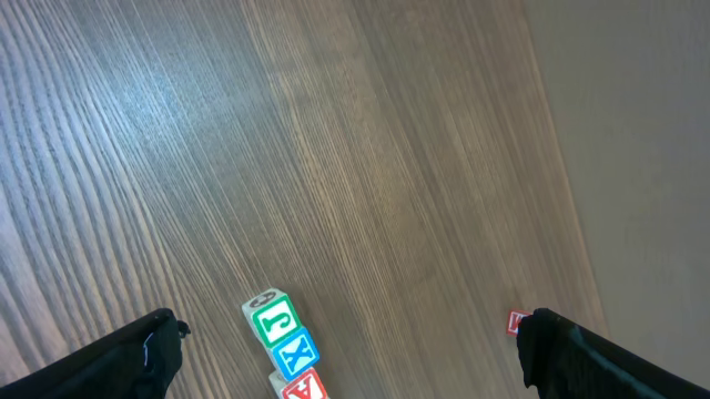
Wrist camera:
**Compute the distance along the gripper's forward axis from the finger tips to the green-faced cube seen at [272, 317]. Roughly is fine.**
5 inches.

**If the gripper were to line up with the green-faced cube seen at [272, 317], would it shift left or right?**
Left.

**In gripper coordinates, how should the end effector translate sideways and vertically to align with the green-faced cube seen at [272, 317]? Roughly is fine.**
2 inches to the left; 5 inches down.

